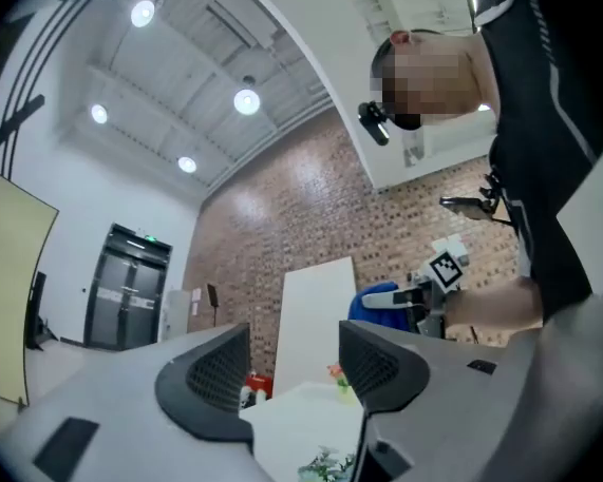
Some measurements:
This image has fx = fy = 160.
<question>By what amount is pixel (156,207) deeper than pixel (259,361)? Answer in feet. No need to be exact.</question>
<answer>approximately 7 ft</answer>
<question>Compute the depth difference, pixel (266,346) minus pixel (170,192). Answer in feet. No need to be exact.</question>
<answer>approximately -8 ft</answer>
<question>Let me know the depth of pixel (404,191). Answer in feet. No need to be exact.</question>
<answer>approximately 5 ft</answer>
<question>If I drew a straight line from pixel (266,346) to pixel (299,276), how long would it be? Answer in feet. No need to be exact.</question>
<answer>approximately 3 ft</answer>
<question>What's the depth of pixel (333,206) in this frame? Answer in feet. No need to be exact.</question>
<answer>approximately 7 ft</answer>
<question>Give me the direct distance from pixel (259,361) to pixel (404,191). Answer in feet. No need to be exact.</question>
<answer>approximately 9 ft</answer>
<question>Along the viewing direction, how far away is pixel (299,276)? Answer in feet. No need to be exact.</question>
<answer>approximately 6 ft</answer>
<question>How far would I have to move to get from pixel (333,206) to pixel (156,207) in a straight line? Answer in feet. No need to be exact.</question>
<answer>approximately 17 ft</answer>
